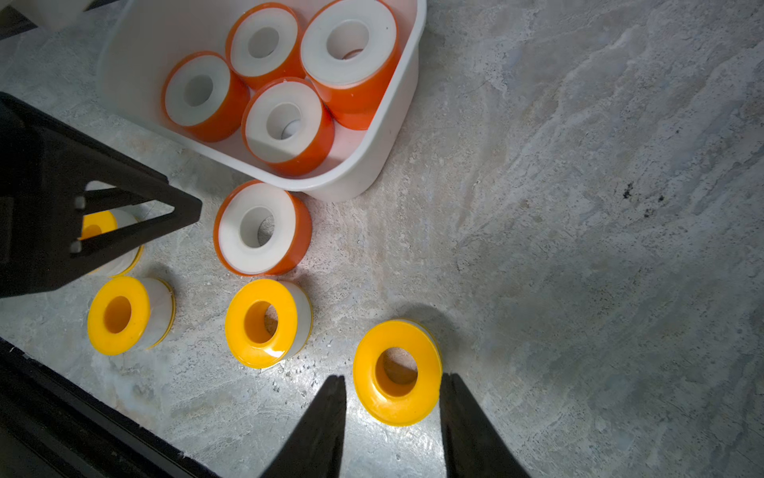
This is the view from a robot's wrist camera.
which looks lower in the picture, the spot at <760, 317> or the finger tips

The finger tips are lower in the picture.

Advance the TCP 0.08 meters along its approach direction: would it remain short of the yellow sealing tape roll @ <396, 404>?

no

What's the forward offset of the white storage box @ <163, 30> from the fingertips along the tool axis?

9.0 inches along the approach axis.

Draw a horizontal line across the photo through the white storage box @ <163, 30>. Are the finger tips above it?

No.

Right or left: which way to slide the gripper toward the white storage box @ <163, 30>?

Looks like left.

